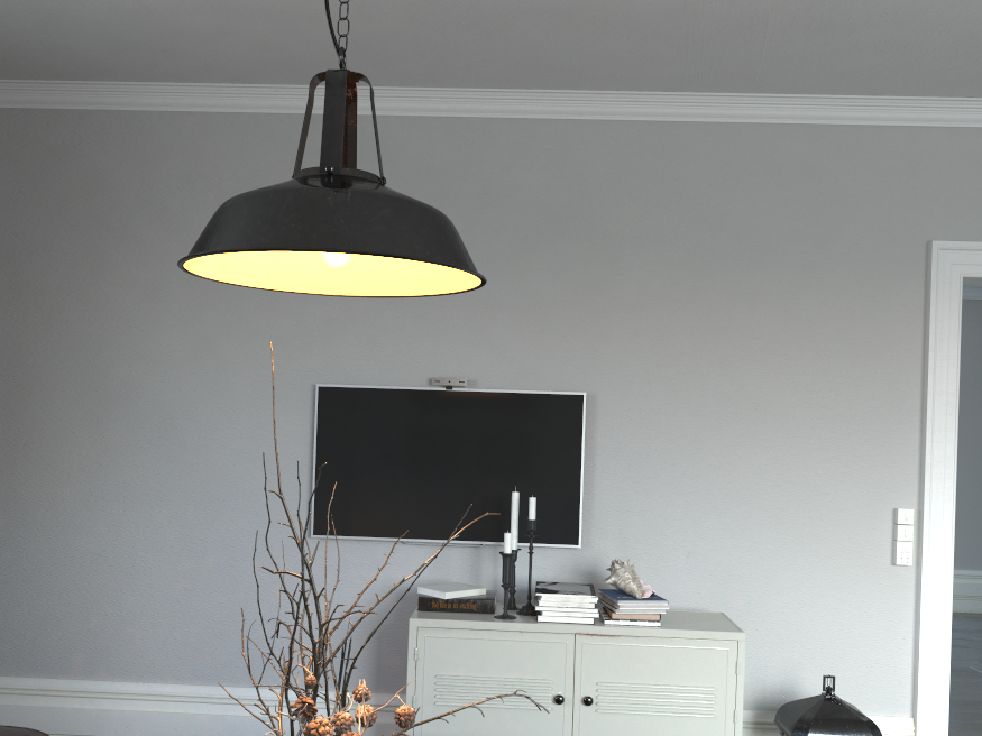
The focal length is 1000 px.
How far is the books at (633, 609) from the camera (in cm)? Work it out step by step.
Edges: (599, 604), (667, 608)
Physical size ≈ 24.6 cm
Size in pixels = √((667 − 599)² + (608 − 604)²) = 68 px
Depth = focal length × physical size / size in pixels = 1000 × 24.6 / 68 = 361.8 cm
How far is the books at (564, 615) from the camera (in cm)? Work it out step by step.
Edges: (538, 616), (599, 616)
Physical size ≈ 21.9 cm
Size in pixels = 599 − 538 = 61 px
Depth = focal length × physical size / size in pixels = 1000 × 21.9 / 61 = 359.0 cm
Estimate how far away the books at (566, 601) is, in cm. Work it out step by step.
Edges: (534, 600), (597, 601)
Physical size ≈ 22.5 cm
Size in pixels = √((597 − 534)² + (601 − 600)²) = 63 px
Depth = focal length × physical size / size in pixels = 1000 × 22.5 / 63 = 357.1 cm
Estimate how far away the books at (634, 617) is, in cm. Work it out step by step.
Edges: (600, 615), (660, 623)
Physical size ≈ 21.6 cm
Size in pixels = √((660 − 600)² + (623 − 615)²) = 61 px
Depth = focal length × physical size / size in pixels = 1000 × 21.6 / 61 = 354.1 cm
